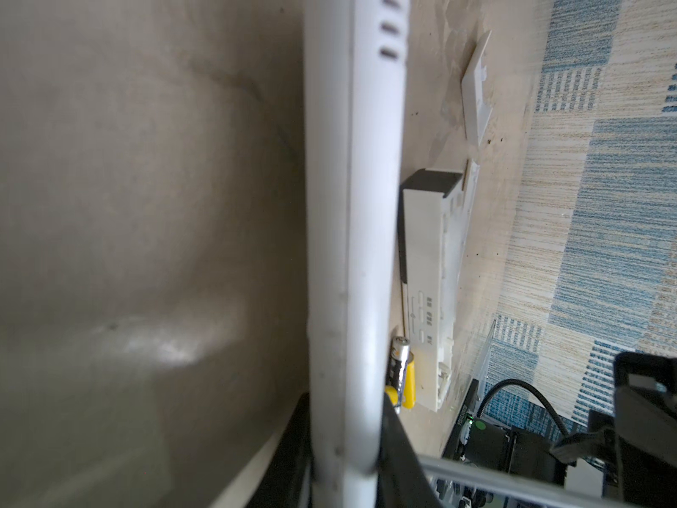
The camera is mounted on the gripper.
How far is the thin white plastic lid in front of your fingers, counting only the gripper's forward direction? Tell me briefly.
Around 0.141 m to go.
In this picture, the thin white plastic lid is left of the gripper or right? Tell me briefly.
Right, as far as I can tell.
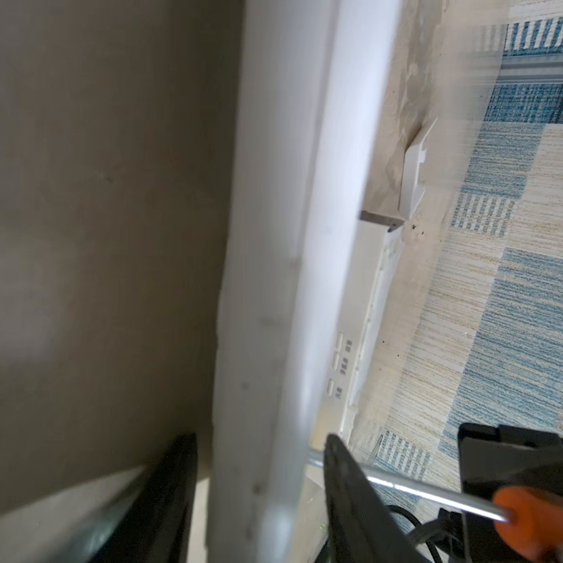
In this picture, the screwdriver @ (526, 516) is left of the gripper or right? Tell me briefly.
Right, as far as I can tell.
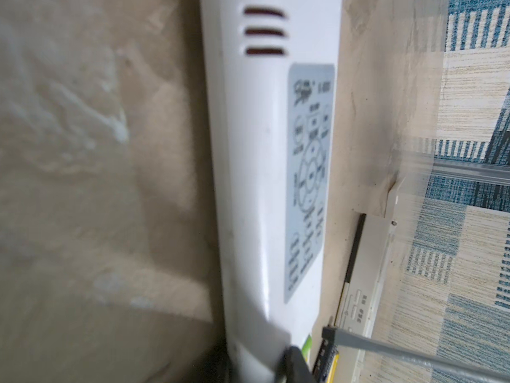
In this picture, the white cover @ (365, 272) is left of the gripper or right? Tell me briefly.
Right, as far as I can tell.
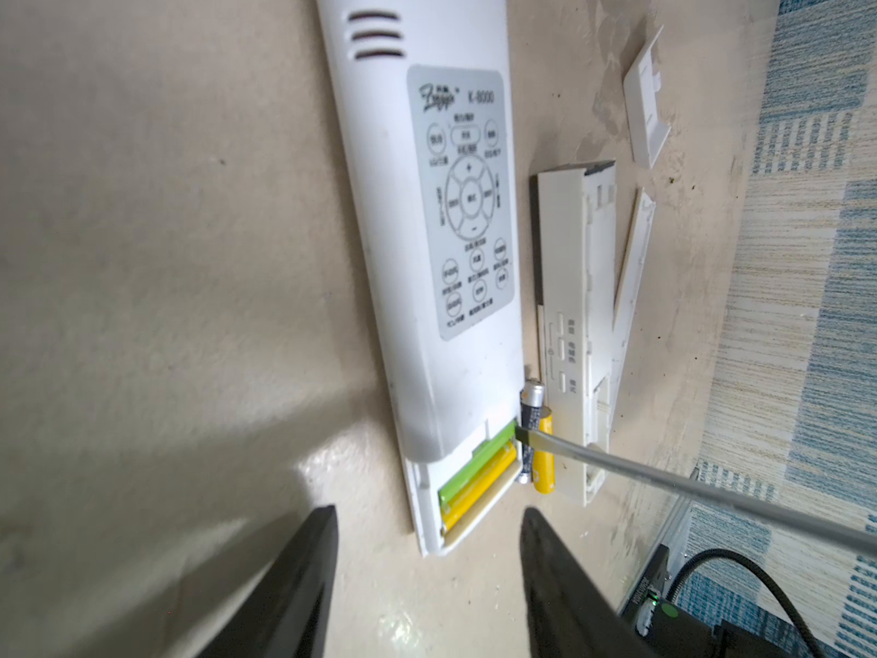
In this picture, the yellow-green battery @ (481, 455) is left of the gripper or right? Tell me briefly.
Right, as far as I can tell.
